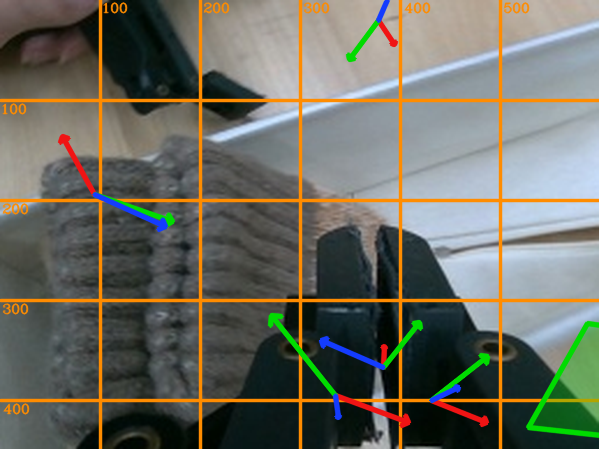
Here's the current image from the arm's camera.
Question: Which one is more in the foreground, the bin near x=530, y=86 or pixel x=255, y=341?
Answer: Pixel x=255, y=341.

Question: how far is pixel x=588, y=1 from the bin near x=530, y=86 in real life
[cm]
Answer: Around 16.2 centimeters.

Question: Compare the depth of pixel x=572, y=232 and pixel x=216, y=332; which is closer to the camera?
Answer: Pixel x=216, y=332.

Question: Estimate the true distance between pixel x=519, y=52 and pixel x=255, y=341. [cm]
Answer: Around 15.0 centimeters.

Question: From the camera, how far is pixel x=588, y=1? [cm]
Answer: Around 33.0 centimeters.

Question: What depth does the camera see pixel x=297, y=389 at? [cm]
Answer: Around 6.1 centimeters.

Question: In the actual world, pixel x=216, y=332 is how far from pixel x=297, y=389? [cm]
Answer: Around 8.3 centimeters.

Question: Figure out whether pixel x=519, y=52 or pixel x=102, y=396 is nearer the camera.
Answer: Pixel x=102, y=396.

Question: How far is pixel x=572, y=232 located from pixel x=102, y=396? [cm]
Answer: Around 23.8 centimeters.

